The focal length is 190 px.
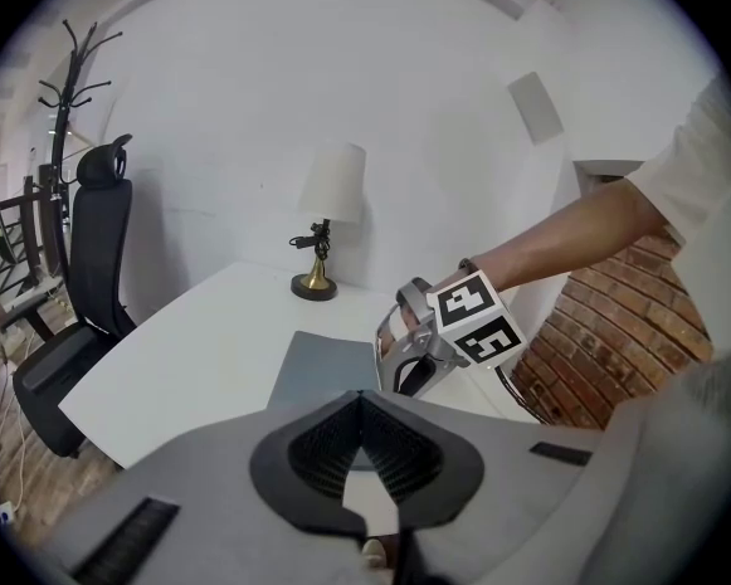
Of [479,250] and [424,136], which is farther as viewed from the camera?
[479,250]

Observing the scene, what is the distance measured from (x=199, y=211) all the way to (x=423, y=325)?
790 mm

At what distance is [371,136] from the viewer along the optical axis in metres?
0.472

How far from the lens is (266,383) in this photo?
0.238m

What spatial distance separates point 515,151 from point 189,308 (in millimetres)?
1078

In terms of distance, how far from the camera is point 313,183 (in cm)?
37.4

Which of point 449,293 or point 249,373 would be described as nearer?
point 449,293

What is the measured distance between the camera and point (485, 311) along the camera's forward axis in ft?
0.510

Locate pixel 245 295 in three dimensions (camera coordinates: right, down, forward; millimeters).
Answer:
(-296, 6, 422)

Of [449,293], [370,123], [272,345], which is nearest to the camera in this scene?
[449,293]

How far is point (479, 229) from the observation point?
0.602m

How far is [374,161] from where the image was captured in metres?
0.504

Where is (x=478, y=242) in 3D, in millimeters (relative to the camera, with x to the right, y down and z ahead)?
(410, -182, 620)

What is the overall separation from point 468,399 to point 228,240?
819 mm

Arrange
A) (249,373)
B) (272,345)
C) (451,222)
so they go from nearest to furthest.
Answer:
1. (249,373)
2. (272,345)
3. (451,222)

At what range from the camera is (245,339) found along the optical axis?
11.82 inches

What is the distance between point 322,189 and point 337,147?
99 mm

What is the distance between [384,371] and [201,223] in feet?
2.500

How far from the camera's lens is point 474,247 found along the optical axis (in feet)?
2.055

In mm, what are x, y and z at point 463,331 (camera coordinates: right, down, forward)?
(92, 37, 166)

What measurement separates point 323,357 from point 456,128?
0.748 meters

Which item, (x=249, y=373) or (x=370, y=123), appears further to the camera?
(x=370, y=123)

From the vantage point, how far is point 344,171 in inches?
14.48
